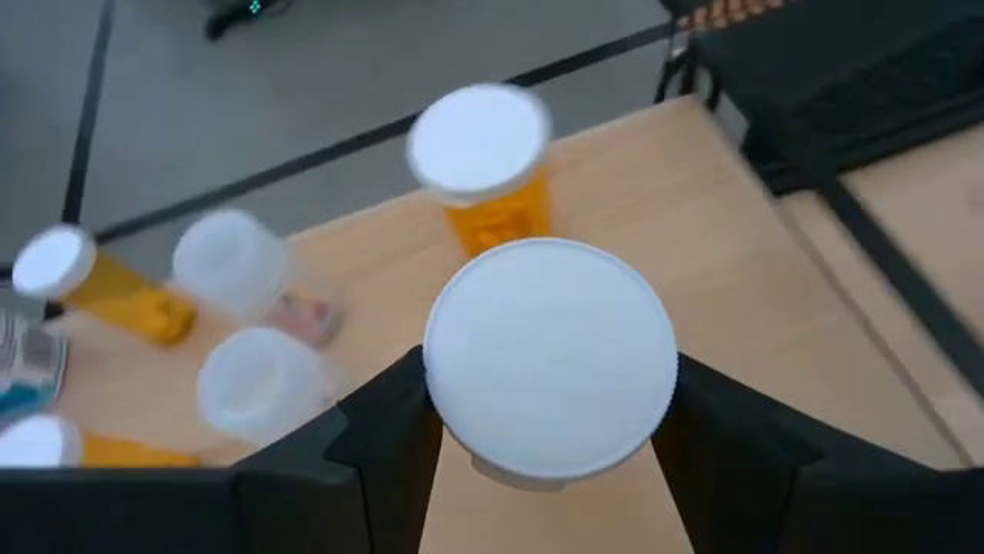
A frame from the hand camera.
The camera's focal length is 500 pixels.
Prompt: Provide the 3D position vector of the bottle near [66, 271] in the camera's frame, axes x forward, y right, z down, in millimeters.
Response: 168, -147, -4

